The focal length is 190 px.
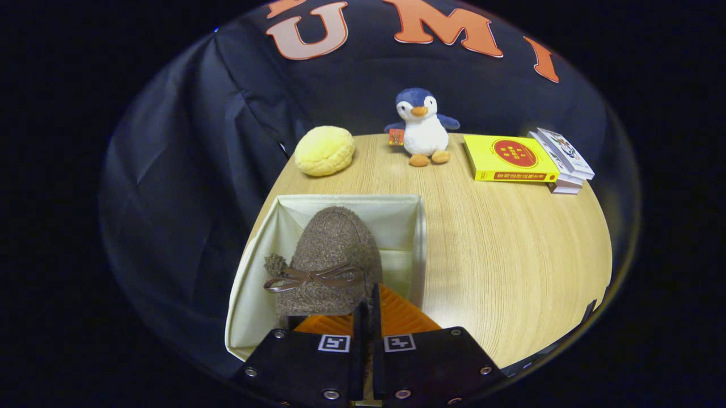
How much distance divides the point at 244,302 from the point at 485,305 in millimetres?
361

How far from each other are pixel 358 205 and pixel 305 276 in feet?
0.378

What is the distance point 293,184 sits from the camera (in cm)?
51.5

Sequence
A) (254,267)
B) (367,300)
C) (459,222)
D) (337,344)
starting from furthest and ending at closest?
(459,222) > (254,267) > (367,300) > (337,344)

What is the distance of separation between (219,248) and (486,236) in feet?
2.879

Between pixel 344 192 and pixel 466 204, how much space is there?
11.28 inches

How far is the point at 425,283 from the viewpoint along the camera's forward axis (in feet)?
0.950

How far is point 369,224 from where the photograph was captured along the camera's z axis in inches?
9.50

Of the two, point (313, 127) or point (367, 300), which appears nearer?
point (367, 300)

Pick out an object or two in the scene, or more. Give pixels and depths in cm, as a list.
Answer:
- open cream fabric storage box [249, 294]: 16.5 cm
- dark ribbon bow [308, 278]: 12.3 cm
- round light-wood counter [499, 249]: 28.9 cm

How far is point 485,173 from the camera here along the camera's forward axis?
0.367 m

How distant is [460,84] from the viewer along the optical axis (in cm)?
39.7

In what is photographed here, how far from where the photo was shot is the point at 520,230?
295 millimetres

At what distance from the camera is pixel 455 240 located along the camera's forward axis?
32.4cm

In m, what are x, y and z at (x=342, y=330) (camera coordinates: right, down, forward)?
(-0.014, 0.075, 0.082)

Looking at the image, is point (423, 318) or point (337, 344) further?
point (423, 318)

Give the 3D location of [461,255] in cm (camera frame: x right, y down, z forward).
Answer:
(17.0, 9.3, 30.3)

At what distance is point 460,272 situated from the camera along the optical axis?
0.286m
